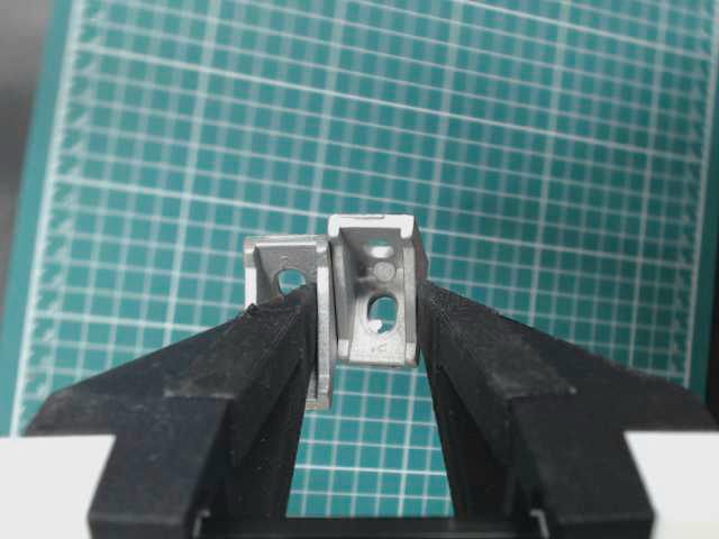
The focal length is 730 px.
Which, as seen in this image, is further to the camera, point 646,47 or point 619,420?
point 646,47

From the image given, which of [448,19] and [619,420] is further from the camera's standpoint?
[448,19]

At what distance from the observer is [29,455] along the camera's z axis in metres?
0.08

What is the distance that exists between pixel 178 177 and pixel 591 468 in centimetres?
22.1

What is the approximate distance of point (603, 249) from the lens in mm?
312

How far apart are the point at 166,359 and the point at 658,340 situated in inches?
10.41

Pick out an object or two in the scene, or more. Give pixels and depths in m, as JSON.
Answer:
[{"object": "green mat", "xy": [539, 122], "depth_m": 0.306}]

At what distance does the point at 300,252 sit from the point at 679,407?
9.2cm

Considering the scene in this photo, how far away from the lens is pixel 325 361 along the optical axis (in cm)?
14.9

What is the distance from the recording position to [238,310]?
27.5cm

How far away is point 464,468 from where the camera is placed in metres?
0.12

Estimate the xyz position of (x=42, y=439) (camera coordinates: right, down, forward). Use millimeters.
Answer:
(-35, 18, 83)

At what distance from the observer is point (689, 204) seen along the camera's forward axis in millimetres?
323

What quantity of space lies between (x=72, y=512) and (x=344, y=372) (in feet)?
0.68

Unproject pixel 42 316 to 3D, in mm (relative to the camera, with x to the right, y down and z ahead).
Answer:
(-110, 13, 258)

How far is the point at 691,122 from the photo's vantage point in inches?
12.76

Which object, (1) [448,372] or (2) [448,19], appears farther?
(2) [448,19]

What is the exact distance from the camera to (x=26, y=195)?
10.11 inches
